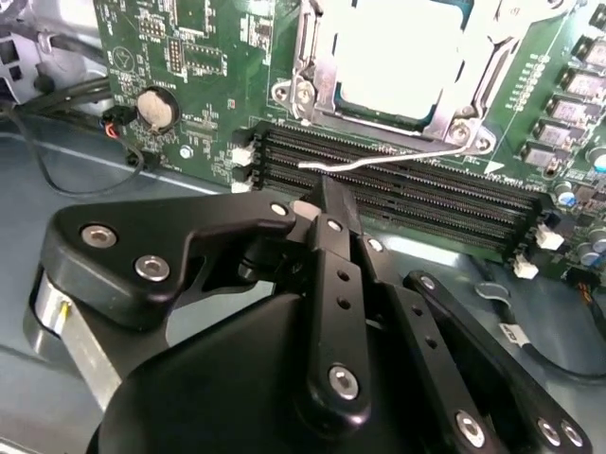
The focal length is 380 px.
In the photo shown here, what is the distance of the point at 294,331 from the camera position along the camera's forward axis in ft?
0.266

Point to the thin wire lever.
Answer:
(358, 165)

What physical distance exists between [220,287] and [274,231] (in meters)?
0.023

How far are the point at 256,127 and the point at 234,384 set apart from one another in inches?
5.61

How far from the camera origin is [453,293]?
0.190m

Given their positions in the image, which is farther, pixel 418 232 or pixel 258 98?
pixel 418 232

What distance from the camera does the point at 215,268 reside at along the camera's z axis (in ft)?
0.346

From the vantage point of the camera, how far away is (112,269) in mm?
69

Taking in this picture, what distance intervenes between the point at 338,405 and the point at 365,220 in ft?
0.507

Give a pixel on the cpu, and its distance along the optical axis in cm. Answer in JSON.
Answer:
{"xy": [398, 57], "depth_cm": 14.7}

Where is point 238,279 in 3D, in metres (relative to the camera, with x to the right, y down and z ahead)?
(-0.019, 0.017, 0.112)

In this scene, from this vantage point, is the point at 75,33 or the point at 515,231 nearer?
the point at 515,231

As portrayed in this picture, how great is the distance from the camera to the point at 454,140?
0.163 meters

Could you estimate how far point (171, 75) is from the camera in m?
0.189

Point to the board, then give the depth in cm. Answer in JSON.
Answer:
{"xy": [190, 57], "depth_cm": 18.0}

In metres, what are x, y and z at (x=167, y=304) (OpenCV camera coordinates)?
(-0.026, 0.015, 0.071)

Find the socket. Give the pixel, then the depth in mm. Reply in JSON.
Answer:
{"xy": [314, 71], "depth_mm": 161}

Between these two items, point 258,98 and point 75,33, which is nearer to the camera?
point 258,98

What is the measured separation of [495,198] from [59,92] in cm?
25.2

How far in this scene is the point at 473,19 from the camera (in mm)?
134

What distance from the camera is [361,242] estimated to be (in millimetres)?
127
